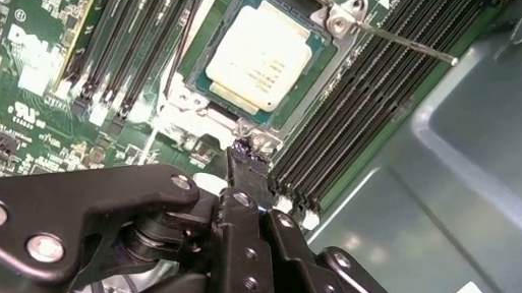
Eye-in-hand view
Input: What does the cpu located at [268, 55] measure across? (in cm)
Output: 4.2cm
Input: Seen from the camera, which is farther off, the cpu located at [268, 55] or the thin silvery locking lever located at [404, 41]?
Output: The cpu
